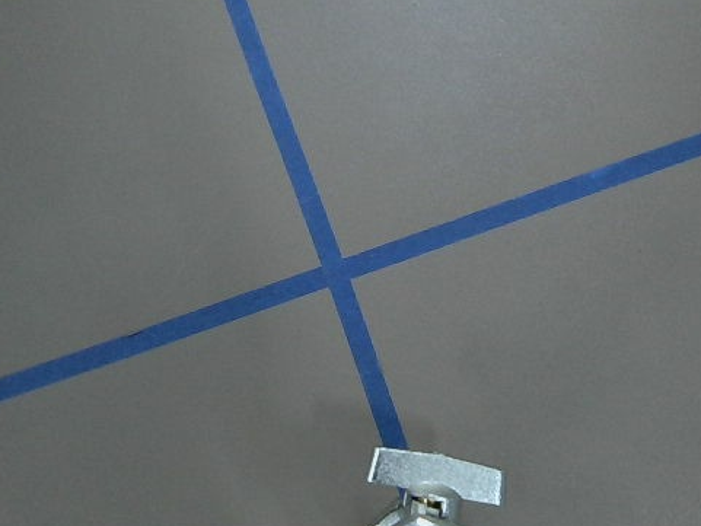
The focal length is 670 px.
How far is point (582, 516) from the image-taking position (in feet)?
0.905

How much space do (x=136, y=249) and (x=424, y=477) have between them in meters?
0.164

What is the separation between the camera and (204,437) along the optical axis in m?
0.291

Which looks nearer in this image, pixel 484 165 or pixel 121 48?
pixel 484 165

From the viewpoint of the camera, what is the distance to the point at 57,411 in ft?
0.976

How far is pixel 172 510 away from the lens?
0.287m

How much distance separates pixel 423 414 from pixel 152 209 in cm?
15.2

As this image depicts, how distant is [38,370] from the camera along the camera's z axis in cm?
30.0

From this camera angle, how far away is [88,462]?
29.3 centimetres

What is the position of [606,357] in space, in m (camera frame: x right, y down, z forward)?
(0.111, 0.041, 0.286)

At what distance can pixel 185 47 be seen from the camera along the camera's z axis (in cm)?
32.1

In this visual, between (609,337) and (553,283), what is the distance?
33 millimetres

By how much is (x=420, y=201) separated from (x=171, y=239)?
0.372 ft

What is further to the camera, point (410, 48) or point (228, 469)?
point (410, 48)

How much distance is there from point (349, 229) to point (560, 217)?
0.094m

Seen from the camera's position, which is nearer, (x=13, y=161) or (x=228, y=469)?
(x=228, y=469)

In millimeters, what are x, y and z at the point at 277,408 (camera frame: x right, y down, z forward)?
(-32, 63, 292)

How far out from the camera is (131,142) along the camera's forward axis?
1.034 feet

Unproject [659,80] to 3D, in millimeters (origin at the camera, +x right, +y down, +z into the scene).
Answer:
(140, -83, 303)

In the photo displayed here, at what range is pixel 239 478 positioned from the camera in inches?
11.33
